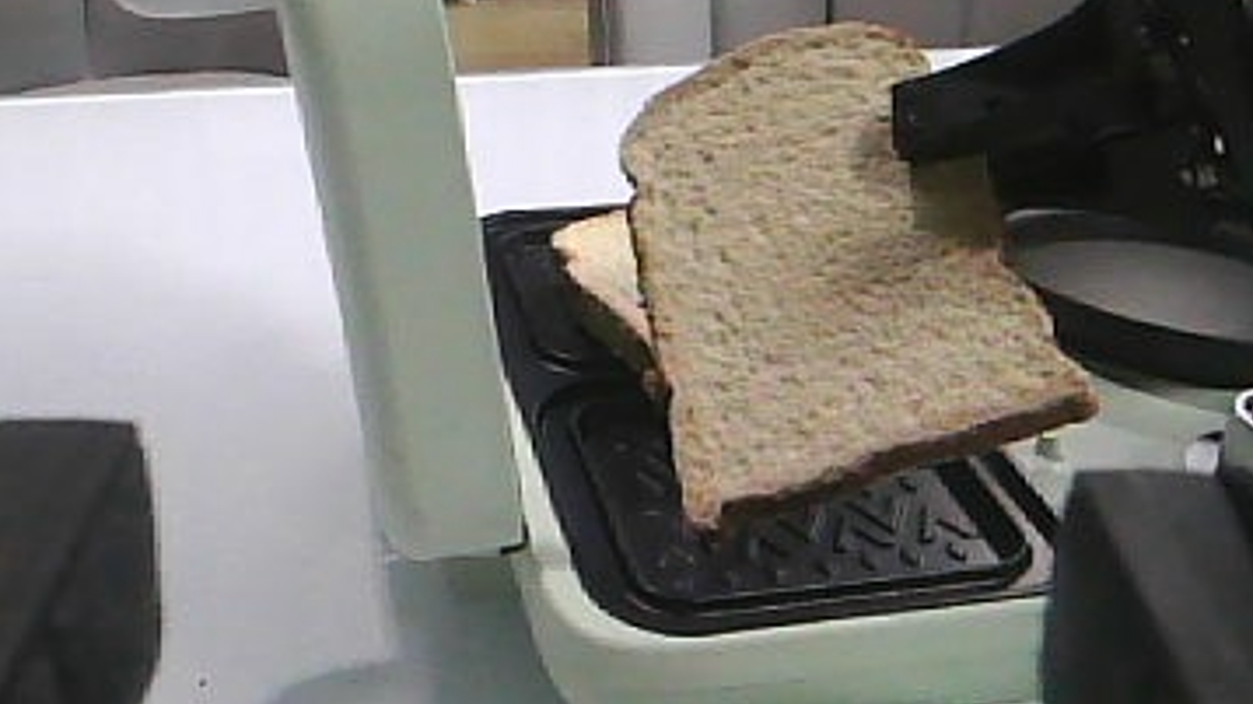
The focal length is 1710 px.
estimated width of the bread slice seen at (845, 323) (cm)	9.4
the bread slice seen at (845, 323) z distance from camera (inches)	17.0
